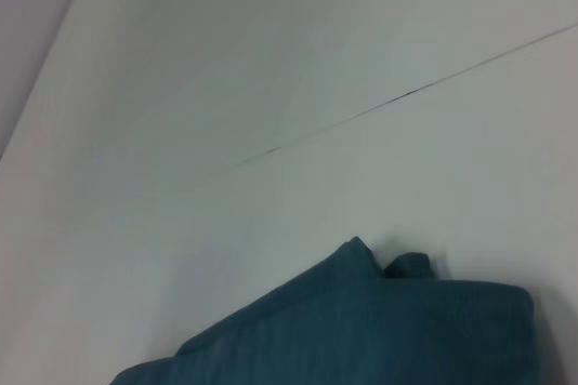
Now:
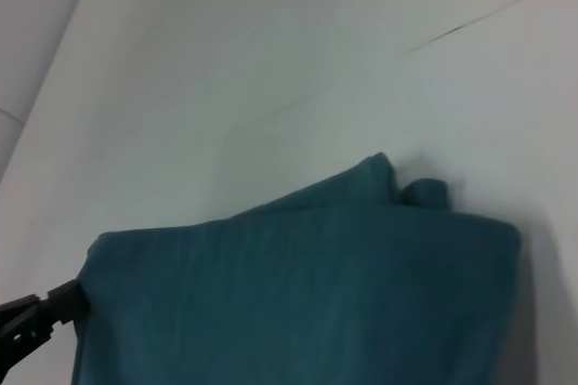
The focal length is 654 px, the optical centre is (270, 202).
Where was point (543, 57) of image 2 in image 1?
[489, 125]
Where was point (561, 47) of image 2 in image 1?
[505, 116]
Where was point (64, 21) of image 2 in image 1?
[41, 54]
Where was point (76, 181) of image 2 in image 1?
[51, 217]
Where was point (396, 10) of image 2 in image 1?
[359, 69]
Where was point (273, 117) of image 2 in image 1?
[244, 165]
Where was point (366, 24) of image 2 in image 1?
[331, 80]
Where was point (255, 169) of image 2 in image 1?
[227, 215]
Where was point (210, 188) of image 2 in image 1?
[183, 232]
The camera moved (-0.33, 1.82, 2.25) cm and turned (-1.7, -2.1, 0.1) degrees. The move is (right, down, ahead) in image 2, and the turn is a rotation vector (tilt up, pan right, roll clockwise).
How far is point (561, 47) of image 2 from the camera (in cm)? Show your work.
Same point in image 1: (505, 116)
Lens distortion: small
With the camera's turn undone = (505, 116) rotated by (1.7, 2.1, -0.1) degrees = (533, 94)
Disparity in y = 94 - 47 = 47 px
Pixels from centre = 94 - 202 = -108 px
Depth = (focal length * move down - pixels from centre * move ahead) / disparity = (654 * 1.82 - (-108) * 2.25) / 47 = (1190.28 - (-243)) / 47 = 1433.28 / 47 = 30.5 cm
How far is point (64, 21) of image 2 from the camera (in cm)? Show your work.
Same point in image 1: (41, 54)
Lens distortion: small
With the camera's turn undone = (41, 54) rotated by (1.7, 2.1, -0.1) degrees = (66, 36)
Disparity in y = 36 - 21 = 15 px
Pixels from centre = 36 - 202 = -166 px
Depth = (focal length * move down - pixels from centre * move ahead) / disparity = (654 * 1.82 - (-166) * 2.25) / 15 = (1190.28 - (-373.5)) / 15 = 1563.78 / 15 = 104.3 cm
